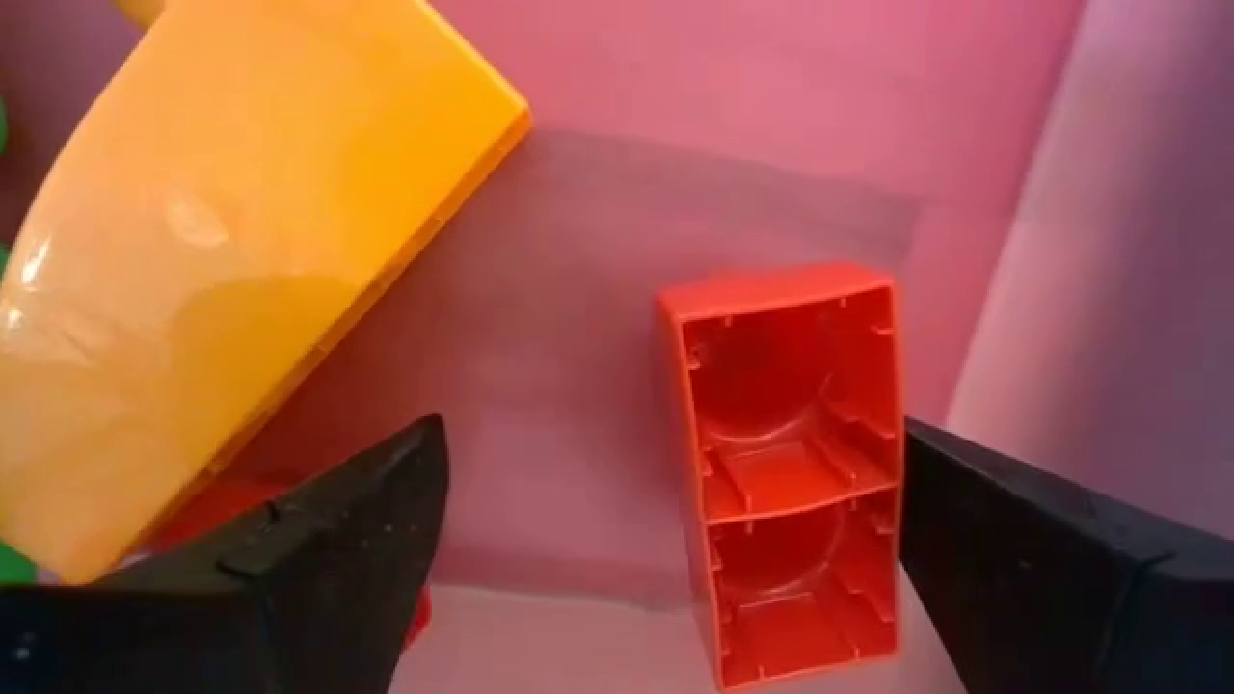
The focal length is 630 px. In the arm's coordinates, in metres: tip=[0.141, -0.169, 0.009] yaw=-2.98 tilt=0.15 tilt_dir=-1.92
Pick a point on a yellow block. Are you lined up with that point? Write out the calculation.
Yellow block: at (297, 128)
Where the gripper would land: (674, 450)
Gap right in the image: about -0.051 m
Gap up in the image: about 0.051 m
Image right, in the arm's axes = (cos(yaw), sin(yaw)) = (cos(-2.98), sin(-2.98)) = (-0.987, -0.161)
Image up, in the arm's axes = (-sin(yaw), cos(yaw)) = (0.161, -0.987)
Move = gap right * image right + gap up * image up = -0.051 * (-0.987, -0.161) + 0.051 * (0.161, -0.987) = (0.059, -0.042) m
Target = tip + move = (0.141, -0.169) + (0.059, -0.042) = (0.200, -0.211) m
Distance to move = sqrt(0.059^2 + (-0.042)^2) = 0.072 m
Lined up (within 0.02 m)? 0.072 >= 0.02, so no
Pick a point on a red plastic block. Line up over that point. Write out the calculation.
Red plastic block: at (781, 336)
Where the gripper would land: (674, 450)
Gap right in the image: about 0.018 m
Gap up in the image: about 0.019 m
Image right, in the arm's axes = (cos(yaw), sin(yaw)) = (cos(-2.98), sin(-2.98)) = (-0.987, -0.161)
Image up, in the arm's axes = (-sin(yaw), cos(yaw)) = (0.161, -0.987)
Move = gap right * image right + gap up * image up = 0.018 * (-0.987, -0.161) + 0.019 * (0.161, -0.987) = (-0.015, -0.022) m
Target = tip + move = (0.141, -0.169) + (-0.015, -0.022) = (0.126, -0.191) m
Distance to move = sqrt((-0.015)^2 + (-0.022)^2) = 0.027 m
Lined up before the move (within 0.02 m)? 0.027 >= 0.02, so no
